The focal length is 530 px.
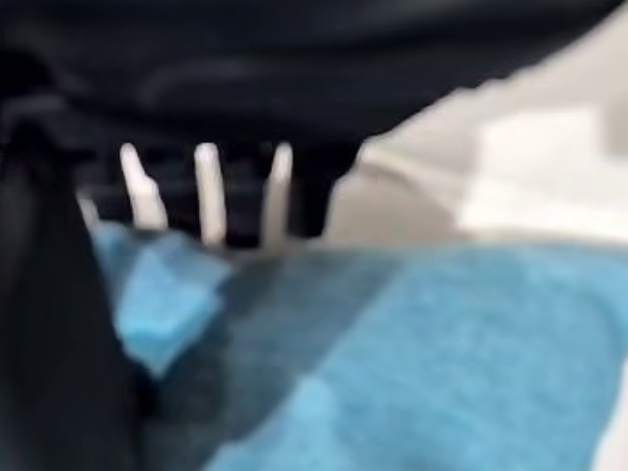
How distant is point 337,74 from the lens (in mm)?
62

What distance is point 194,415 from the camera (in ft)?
0.327

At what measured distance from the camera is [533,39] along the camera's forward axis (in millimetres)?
63

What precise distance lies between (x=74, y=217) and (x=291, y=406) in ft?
0.184

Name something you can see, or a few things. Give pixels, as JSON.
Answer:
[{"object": "cloth", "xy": [200, 385]}]

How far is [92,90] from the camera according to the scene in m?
0.061

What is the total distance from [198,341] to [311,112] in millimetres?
61

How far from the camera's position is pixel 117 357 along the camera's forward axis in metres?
0.087

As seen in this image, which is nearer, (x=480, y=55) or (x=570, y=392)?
(x=480, y=55)

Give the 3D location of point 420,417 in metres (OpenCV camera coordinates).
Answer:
(0.021, 0.036, 0.110)

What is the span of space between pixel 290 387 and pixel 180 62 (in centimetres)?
7.2

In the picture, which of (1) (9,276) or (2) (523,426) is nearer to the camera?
(1) (9,276)

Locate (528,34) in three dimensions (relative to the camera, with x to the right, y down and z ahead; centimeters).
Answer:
(2.3, -2.2, 6.2)

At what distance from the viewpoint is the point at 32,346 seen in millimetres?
68

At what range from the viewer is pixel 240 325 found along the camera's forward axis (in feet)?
0.378

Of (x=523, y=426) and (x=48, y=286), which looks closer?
(x=48, y=286)

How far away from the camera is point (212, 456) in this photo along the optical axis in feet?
0.314
